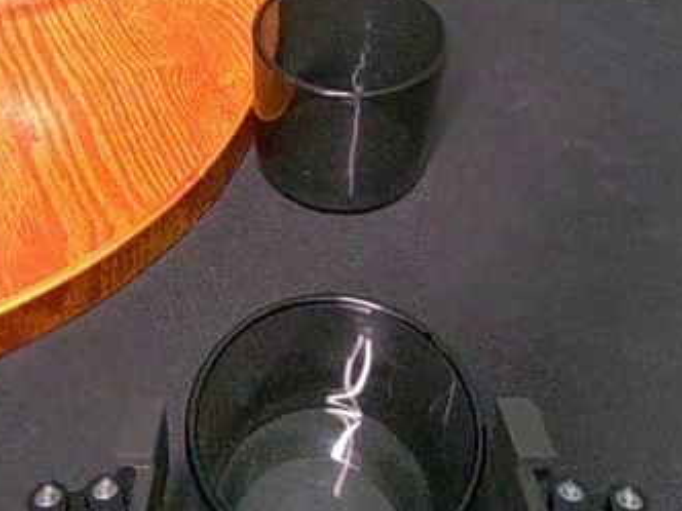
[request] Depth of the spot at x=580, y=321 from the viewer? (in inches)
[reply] The camera is 10.6 inches from the spot at x=580, y=321.
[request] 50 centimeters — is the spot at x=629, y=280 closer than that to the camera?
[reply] yes
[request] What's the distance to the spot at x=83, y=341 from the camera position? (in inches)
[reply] Estimated at 10.0 inches.
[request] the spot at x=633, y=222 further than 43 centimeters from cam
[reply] no
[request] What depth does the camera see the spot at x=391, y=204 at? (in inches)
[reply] The camera is 11.6 inches from the spot at x=391, y=204.
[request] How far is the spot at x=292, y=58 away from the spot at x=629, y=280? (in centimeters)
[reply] Close to 14.5 centimeters.
